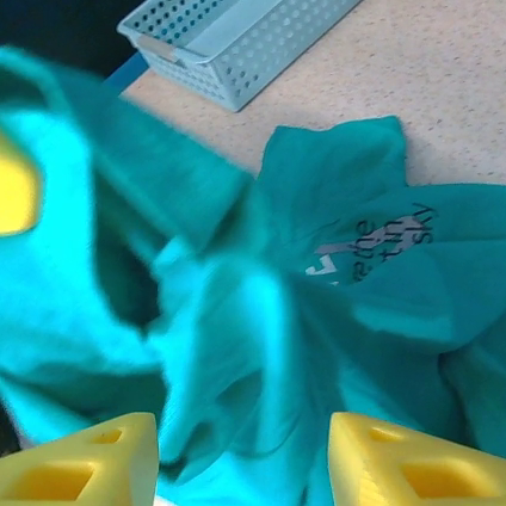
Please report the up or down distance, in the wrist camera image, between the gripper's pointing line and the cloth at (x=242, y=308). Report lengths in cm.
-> 1.6 centimetres up
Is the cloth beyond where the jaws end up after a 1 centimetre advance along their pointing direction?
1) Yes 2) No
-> 1)
